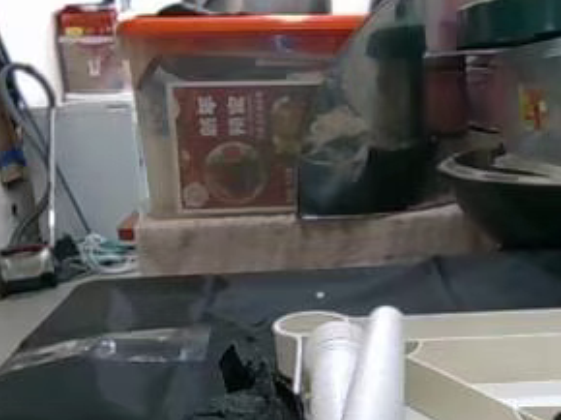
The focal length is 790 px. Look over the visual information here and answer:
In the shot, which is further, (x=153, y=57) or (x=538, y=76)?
(x=153, y=57)

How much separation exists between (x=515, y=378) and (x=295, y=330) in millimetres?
166

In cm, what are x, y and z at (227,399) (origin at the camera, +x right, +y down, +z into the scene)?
(-0.6, 2.3, 9.5)

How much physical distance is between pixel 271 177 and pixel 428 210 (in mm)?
242

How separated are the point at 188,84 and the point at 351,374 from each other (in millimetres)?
817

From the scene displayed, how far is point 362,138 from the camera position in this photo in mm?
1193

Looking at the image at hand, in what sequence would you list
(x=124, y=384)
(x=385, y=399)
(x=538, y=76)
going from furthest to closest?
(x=538, y=76)
(x=124, y=384)
(x=385, y=399)

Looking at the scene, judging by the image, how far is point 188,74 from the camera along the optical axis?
118.6cm

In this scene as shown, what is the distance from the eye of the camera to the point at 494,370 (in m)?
0.51

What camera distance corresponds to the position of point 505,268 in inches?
31.26

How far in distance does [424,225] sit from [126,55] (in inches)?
19.30

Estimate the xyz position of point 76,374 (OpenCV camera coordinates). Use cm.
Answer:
(-14.7, 12.0, 58.5)

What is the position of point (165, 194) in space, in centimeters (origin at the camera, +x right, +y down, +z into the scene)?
(-16.9, -2.0, 122.3)

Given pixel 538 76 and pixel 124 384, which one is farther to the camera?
pixel 538 76

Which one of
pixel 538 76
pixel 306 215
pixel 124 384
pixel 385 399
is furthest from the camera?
pixel 306 215

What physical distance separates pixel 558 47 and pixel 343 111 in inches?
16.15

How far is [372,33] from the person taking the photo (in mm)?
1188

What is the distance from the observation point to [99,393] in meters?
0.55

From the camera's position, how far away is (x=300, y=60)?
117.6 centimetres

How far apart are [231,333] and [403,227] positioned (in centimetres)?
56.8

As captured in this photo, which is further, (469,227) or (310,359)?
(469,227)

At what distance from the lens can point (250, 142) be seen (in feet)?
3.93

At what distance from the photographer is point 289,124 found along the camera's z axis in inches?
46.88
